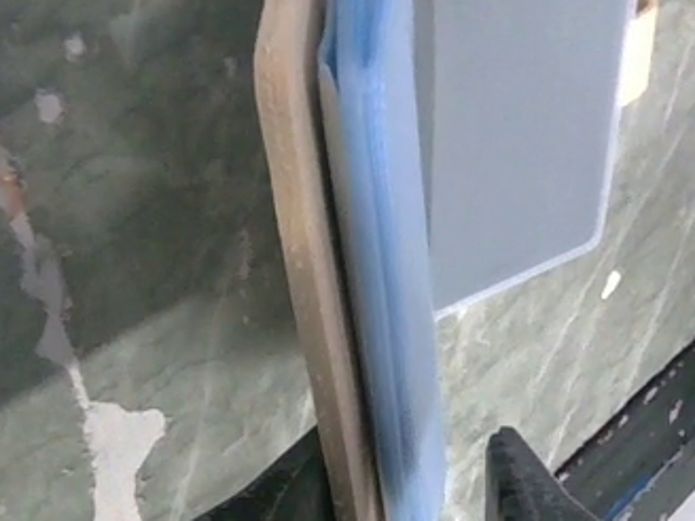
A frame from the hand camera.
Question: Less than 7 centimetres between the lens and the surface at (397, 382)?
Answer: no

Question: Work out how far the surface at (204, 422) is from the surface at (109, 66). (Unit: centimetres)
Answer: A straight line from the surface at (204, 422) to the surface at (109, 66) would be 7.3 centimetres long.

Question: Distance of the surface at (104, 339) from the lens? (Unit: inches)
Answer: The surface at (104, 339) sits 6.2 inches from the camera.

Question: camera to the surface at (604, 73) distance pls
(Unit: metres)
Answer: From the lens, the surface at (604, 73) is about 0.203 metres away.

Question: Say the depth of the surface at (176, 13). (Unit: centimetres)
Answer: From the lens, the surface at (176, 13) is about 14.2 centimetres away.

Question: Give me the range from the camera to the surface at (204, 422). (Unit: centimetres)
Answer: The range from the camera to the surface at (204, 422) is 18.1 centimetres.

